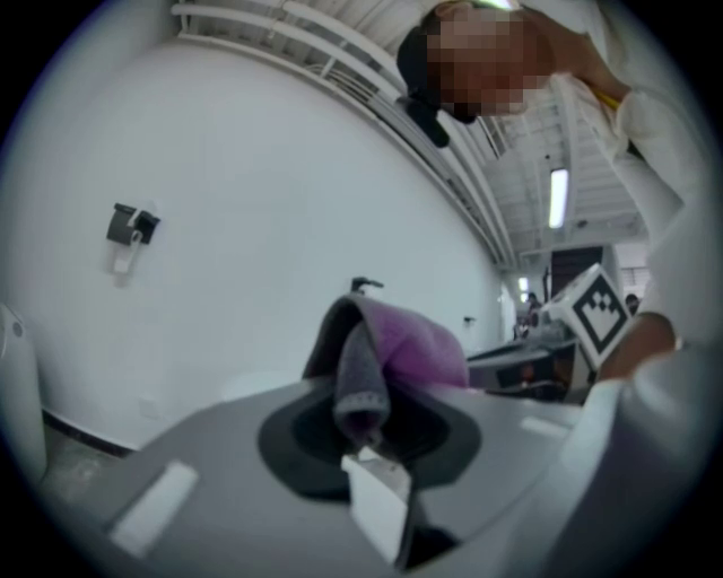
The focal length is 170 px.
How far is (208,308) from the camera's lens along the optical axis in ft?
1.700

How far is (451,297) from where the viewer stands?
5.565 ft

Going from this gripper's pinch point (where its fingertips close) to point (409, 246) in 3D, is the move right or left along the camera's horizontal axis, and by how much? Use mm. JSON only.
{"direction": "right", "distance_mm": 365}

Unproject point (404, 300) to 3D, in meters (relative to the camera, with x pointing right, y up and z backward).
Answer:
(0.312, -0.085, -1.207)

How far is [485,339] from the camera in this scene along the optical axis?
2628mm

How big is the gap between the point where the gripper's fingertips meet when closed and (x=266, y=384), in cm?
47.3

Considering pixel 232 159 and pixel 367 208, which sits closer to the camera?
pixel 232 159

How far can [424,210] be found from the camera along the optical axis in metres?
1.472

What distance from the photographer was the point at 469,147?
1.191 m

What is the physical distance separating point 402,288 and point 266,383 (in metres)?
1.007

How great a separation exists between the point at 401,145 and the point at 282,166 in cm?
115.5

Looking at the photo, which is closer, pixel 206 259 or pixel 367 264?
pixel 206 259

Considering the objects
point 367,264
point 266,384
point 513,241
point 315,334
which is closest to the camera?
point 266,384

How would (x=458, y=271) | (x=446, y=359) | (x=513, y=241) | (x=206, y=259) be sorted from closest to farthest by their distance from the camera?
(x=446, y=359)
(x=206, y=259)
(x=458, y=271)
(x=513, y=241)

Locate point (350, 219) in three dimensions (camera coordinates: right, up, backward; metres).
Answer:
(-0.065, 0.408, -0.949)

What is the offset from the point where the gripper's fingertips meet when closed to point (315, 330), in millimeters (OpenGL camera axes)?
(-231, -145, -681)

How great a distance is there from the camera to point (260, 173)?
2.092 ft

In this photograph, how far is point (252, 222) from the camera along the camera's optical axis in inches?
24.78

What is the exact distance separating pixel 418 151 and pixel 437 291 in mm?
1442

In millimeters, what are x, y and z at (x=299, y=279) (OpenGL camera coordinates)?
(-287, 45, -758)

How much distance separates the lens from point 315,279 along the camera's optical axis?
2.643ft

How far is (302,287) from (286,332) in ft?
0.714

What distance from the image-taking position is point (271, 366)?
2.143ft

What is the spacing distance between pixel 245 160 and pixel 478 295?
302.8 centimetres

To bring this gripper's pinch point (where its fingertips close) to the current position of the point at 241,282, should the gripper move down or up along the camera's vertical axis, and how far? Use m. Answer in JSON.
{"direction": "up", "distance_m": 0.079}

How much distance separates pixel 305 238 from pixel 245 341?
1.751 feet
